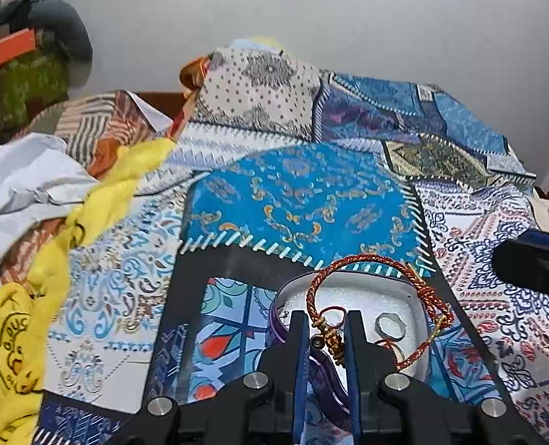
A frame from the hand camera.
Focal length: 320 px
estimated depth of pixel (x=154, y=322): 0.199 metres
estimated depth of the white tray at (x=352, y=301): 0.191 metres
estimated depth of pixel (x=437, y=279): 0.239 metres
